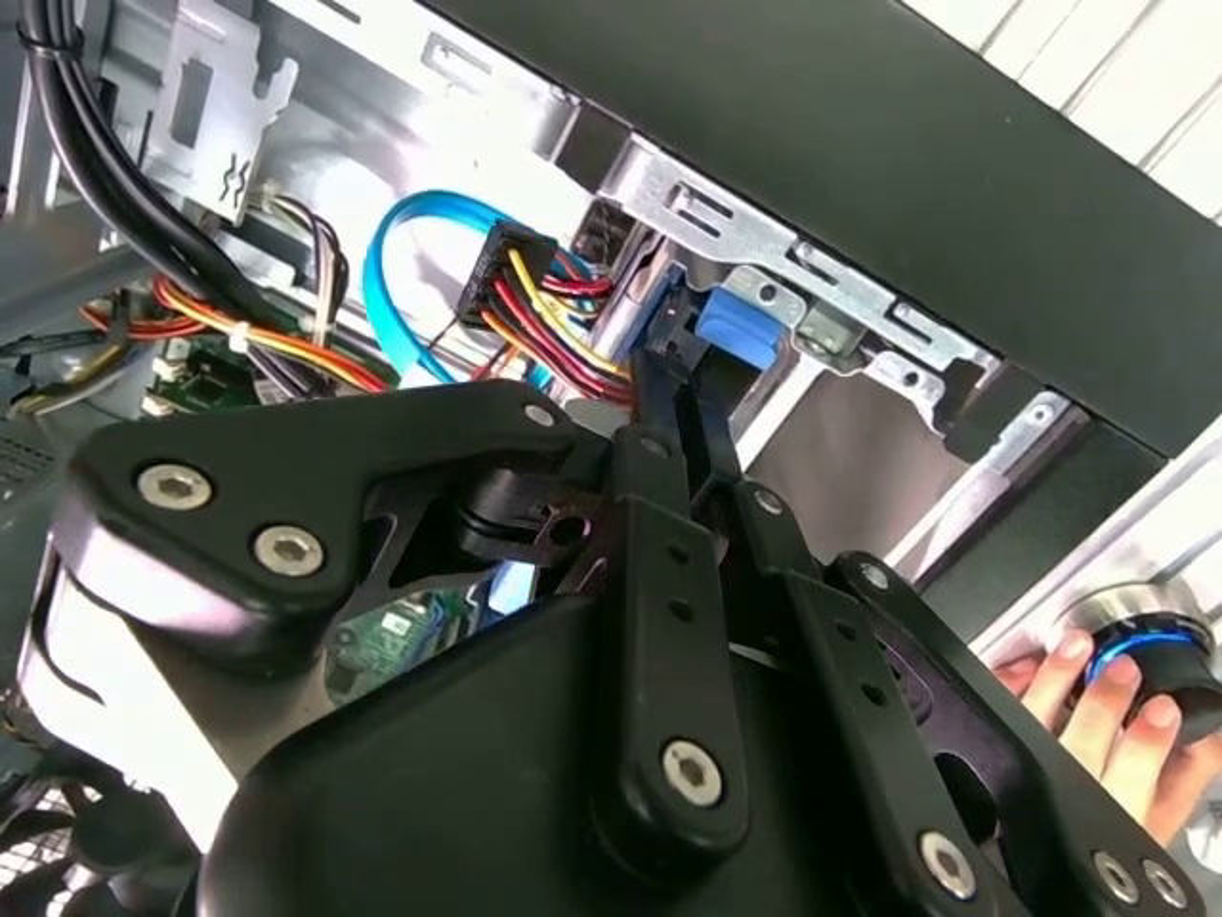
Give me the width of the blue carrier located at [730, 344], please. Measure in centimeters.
That'd be about 1.1 cm.

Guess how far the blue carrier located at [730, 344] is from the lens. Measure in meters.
0.153 m from the camera.

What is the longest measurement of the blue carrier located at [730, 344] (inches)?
0.7 in end to end.

